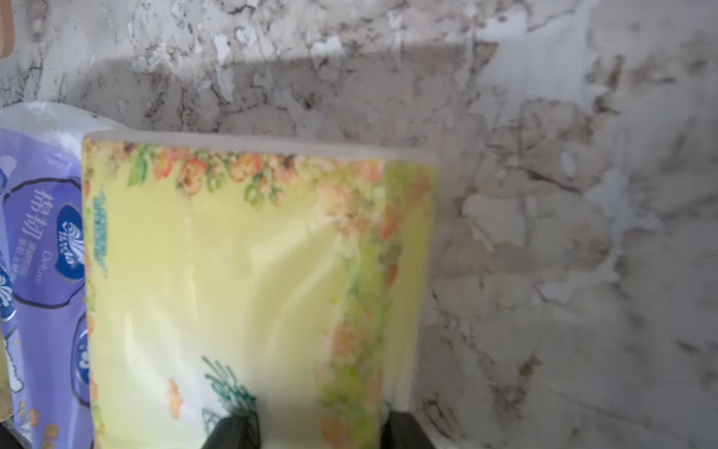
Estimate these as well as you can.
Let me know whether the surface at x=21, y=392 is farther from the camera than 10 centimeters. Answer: yes
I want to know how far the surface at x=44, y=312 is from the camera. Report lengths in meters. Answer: approx. 0.124 meters
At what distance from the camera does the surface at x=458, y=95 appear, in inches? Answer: approx. 4.1 inches
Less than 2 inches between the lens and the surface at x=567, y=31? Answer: no
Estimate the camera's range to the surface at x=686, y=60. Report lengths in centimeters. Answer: approx. 8.6 centimeters
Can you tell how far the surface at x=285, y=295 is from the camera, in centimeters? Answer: approx. 7.1 centimeters
